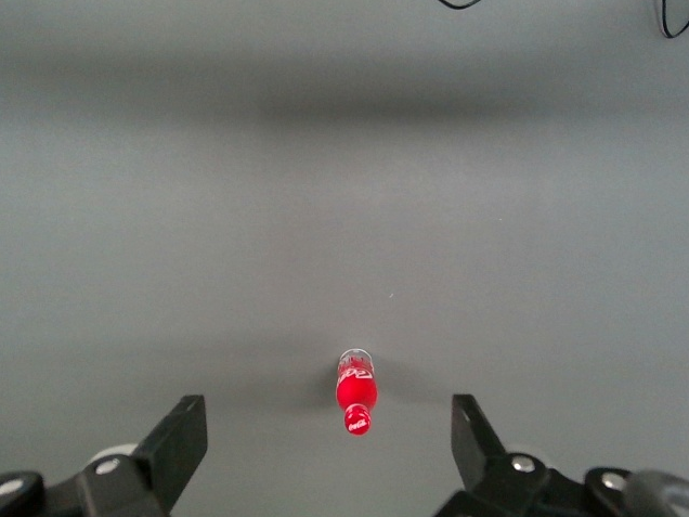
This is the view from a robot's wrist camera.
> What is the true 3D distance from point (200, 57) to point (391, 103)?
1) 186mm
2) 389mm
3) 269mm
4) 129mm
3
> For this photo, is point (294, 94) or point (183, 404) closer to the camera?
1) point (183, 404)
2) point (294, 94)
1
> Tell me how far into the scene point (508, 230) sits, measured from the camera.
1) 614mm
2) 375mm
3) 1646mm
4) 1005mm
1
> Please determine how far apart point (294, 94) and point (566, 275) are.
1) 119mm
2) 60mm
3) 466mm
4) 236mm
3
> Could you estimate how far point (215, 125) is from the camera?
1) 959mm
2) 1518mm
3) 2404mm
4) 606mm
4
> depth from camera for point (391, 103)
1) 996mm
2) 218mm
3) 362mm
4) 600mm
4
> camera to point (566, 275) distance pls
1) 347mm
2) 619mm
2
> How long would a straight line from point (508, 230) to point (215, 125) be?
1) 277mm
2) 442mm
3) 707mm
2
